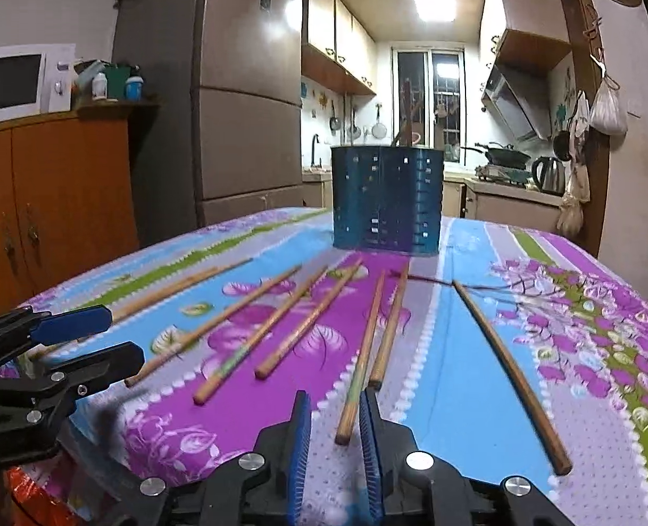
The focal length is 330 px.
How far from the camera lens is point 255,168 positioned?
1.081 meters

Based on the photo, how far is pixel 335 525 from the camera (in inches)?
3.35

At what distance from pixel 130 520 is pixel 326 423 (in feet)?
0.336

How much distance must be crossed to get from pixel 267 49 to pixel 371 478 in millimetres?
1282

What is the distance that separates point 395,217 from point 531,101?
2051 mm

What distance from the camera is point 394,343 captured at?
0.203m

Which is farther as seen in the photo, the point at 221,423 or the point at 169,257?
the point at 169,257

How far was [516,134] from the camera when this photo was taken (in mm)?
2199

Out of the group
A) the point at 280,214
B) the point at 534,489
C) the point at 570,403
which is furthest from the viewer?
the point at 280,214

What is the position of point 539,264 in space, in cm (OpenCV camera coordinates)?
(27.0, -0.8, 34.9)

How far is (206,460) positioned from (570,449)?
163mm

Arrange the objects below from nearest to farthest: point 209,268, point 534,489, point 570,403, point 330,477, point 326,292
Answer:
point 534,489 → point 330,477 → point 570,403 → point 326,292 → point 209,268

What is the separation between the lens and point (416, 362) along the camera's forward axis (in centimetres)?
18.1

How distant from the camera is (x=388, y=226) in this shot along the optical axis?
413 millimetres

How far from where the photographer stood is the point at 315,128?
2815 millimetres

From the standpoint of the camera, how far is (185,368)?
179 mm

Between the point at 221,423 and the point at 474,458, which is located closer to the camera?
the point at 474,458

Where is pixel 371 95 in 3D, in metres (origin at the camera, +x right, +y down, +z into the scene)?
(0.493, -1.839, 3.212)

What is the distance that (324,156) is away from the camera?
9.810ft

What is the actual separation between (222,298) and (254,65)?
100.6cm

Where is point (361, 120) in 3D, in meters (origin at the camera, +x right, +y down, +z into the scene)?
(0.390, -1.556, 3.319)

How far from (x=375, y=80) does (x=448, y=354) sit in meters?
3.571

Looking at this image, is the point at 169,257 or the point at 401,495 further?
the point at 169,257
